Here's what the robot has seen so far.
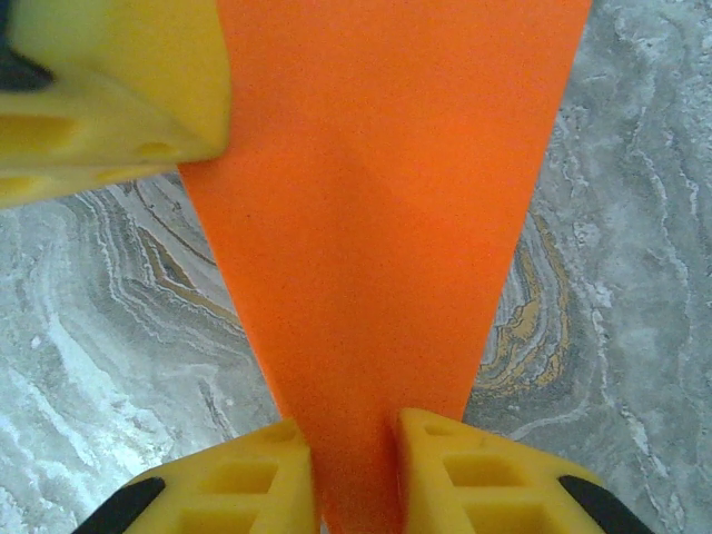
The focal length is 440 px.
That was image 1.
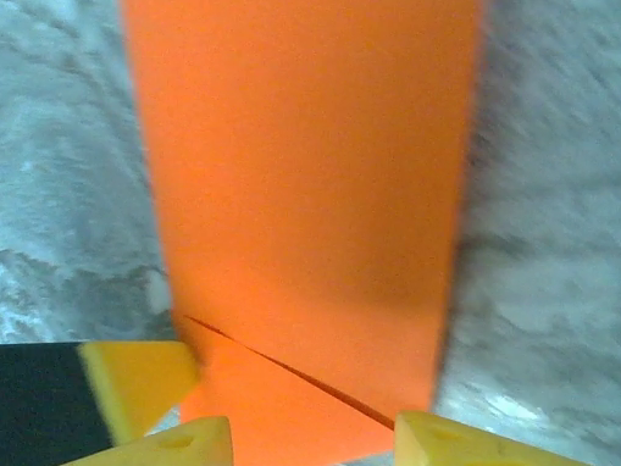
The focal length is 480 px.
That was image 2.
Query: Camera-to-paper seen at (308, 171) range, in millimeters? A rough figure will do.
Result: 115 millimetres.
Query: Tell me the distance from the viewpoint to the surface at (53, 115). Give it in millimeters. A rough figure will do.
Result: 194 millimetres.
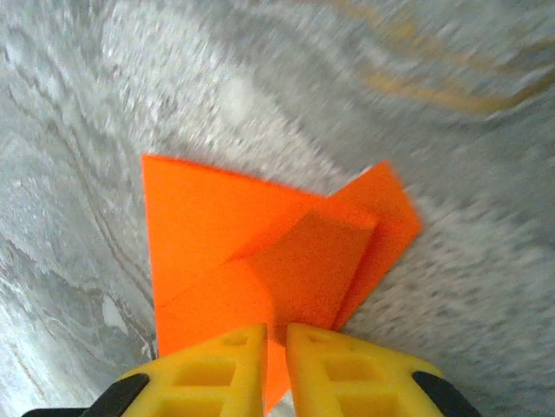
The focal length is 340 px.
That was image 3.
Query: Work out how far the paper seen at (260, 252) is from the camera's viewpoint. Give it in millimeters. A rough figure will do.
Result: 90 millimetres.
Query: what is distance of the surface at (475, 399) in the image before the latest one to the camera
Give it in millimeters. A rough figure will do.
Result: 102 millimetres.
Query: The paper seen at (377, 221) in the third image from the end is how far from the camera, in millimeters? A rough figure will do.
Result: 98 millimetres.
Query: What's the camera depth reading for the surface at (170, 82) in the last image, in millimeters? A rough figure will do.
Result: 100 millimetres.
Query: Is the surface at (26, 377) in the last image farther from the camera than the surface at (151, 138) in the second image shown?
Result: Yep.
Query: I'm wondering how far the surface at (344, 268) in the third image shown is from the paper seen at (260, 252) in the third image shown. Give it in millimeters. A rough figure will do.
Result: 24 millimetres.
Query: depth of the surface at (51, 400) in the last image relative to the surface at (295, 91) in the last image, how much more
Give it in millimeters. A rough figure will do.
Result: 186 millimetres.
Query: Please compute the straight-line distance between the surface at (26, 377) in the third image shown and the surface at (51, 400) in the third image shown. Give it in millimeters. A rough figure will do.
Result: 54 millimetres.
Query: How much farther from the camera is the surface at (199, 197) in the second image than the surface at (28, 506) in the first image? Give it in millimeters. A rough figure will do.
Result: 37 millimetres.
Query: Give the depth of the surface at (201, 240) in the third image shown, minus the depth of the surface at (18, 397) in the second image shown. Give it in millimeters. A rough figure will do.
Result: -22 millimetres.
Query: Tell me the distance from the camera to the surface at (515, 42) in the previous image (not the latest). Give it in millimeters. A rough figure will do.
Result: 82 millimetres.
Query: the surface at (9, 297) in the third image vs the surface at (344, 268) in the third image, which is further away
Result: The surface at (9, 297) in the third image.
